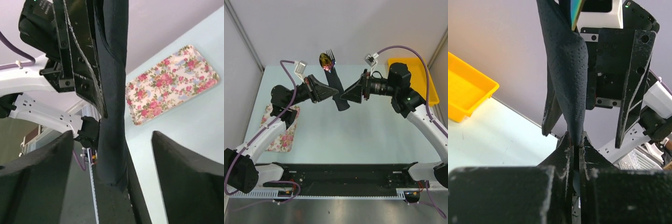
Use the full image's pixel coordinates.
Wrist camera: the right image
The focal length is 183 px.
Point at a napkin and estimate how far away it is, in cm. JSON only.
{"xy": [568, 70], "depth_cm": 9.4}
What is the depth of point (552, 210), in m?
0.04
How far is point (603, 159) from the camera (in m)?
0.09
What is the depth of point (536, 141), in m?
0.72
